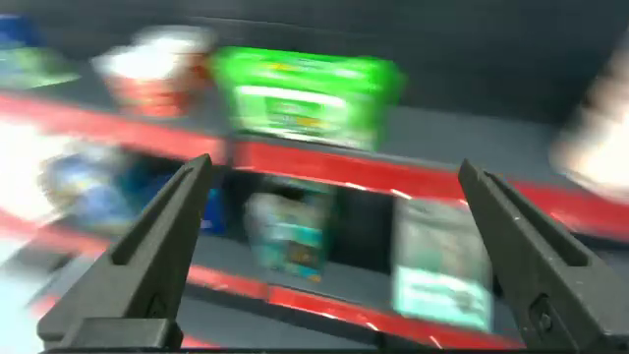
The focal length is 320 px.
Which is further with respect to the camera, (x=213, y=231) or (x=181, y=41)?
(x=213, y=231)

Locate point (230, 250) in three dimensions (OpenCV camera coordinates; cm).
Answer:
(-19.1, 15.3, 73.5)

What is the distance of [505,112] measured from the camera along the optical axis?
49.2cm

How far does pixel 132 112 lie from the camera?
0.46 m

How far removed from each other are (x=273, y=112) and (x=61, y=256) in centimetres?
121.8

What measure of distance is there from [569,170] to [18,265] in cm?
162.2

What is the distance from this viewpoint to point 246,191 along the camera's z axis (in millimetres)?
847

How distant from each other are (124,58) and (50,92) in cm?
18.6

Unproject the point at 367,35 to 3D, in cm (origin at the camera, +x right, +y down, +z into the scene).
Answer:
(9.3, -26.1, 57.7)

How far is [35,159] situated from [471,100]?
840mm

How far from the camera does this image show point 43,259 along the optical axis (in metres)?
1.17

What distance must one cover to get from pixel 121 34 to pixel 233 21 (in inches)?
10.12

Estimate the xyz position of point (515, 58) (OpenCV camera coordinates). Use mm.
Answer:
(339, -210, 548)

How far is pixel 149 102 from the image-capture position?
0.44 m

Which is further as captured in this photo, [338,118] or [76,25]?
[76,25]

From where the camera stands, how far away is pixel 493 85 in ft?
1.80

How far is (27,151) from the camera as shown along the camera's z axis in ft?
2.14

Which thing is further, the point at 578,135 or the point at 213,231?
the point at 213,231

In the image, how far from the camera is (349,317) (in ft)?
2.19

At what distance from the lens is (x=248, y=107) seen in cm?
39.5

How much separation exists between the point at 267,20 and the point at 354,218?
1.611 ft
